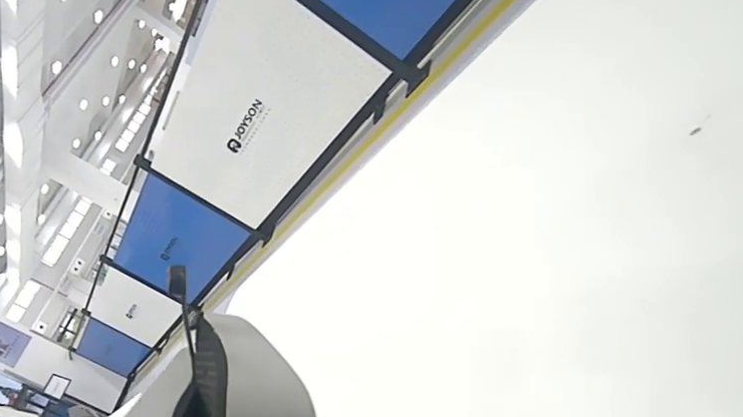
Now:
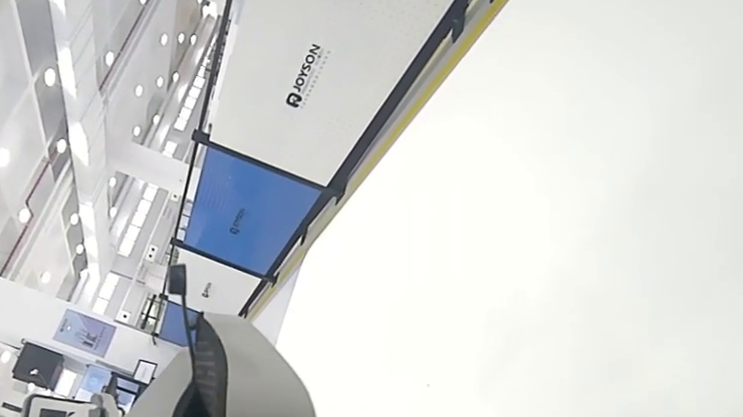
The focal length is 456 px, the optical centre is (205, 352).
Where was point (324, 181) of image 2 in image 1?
[254, 225]
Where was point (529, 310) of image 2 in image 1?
[432, 371]
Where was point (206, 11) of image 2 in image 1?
[158, 45]
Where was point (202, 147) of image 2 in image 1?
[142, 172]
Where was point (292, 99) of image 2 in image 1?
[232, 145]
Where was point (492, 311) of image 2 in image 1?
[402, 368]
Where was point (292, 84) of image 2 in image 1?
[234, 131]
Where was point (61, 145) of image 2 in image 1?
out of view
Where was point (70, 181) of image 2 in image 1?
out of view
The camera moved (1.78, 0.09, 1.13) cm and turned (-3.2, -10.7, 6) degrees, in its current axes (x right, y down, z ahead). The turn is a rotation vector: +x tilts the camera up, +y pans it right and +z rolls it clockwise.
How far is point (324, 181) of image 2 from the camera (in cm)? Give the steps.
Same point in image 1: (254, 225)
Lens distortion: small
Corrected for the turn = (254, 225) rotated by (3.2, 10.7, -6) degrees = (329, 183)
Shift in x = 329 - 324 = 5 px, too small to triangulate
Estimated depth ≈ 300.5 cm
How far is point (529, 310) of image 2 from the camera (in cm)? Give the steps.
Same point in image 1: (432, 371)
Lens distortion: small
Corrected for the turn = (432, 371) rotated by (3.2, 10.7, -6) degrees = (550, 315)
Shift in x = 550 - 529 = 21 px
Pixels from centre = 550 - 205 = 345 px
Depth = (focal length · move right - pixels from centre · move ahead) / shift = (456 · 1.78 - 345 · 1.13) / 21 = (811.68 - 389.85) / 21 = 421.83 / 21 = 20.1 cm
